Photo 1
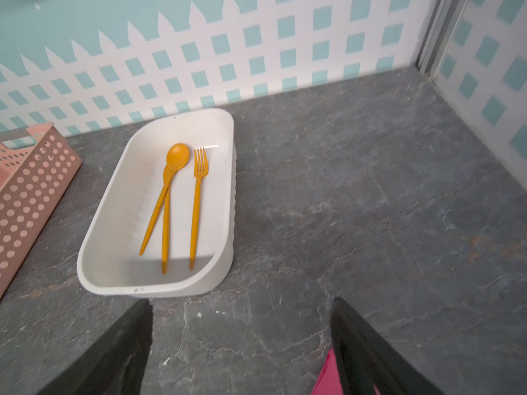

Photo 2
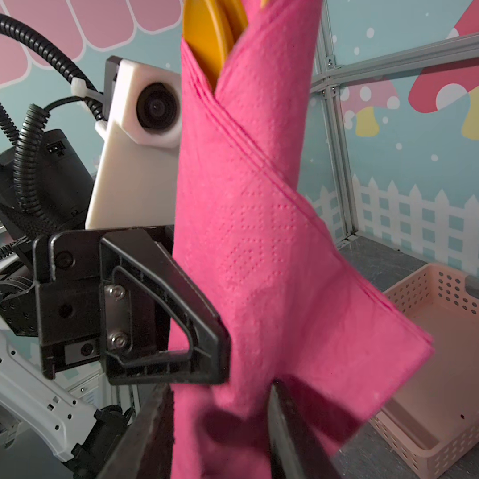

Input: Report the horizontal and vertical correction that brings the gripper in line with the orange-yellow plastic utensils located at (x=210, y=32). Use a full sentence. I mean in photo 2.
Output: To line the gripper up with the orange-yellow plastic utensils located at (x=210, y=32), it should move 0.1 cm left and 9.7 cm up.
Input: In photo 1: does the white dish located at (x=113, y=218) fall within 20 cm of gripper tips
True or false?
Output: False
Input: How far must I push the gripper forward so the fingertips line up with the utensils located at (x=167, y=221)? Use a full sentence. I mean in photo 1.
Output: The approach-axis offset between the TCP and the utensils located at (x=167, y=221) is 19.2 cm.
